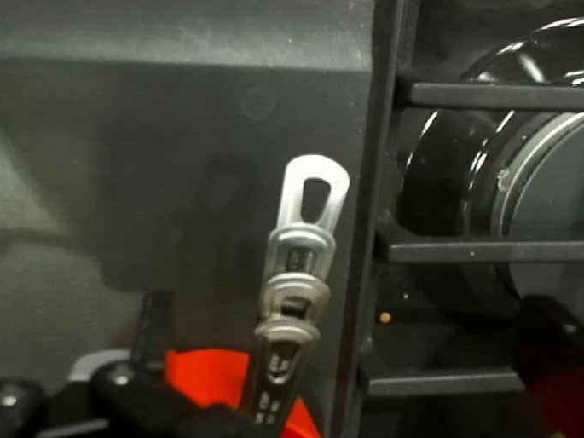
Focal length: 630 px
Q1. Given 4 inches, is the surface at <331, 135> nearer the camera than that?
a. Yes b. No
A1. b

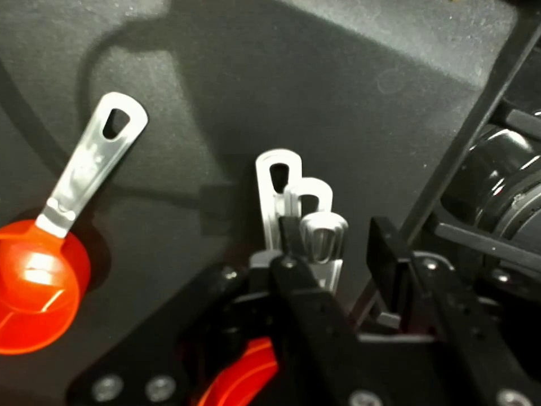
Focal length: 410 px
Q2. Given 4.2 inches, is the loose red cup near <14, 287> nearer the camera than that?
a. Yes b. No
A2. b

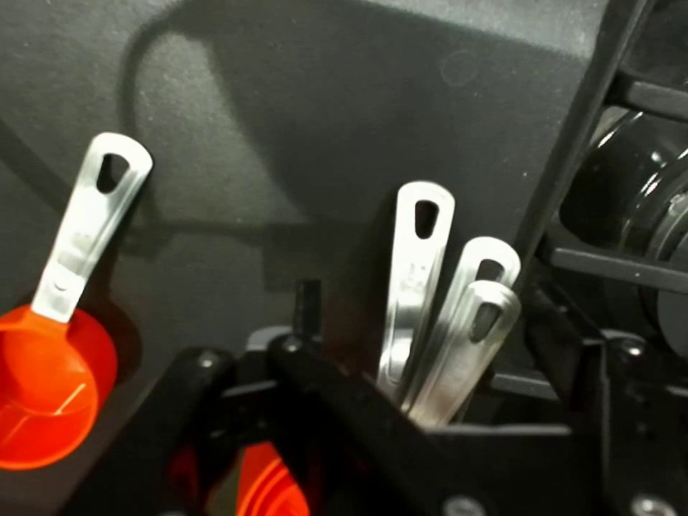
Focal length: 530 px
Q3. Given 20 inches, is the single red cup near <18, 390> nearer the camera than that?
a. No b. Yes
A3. b

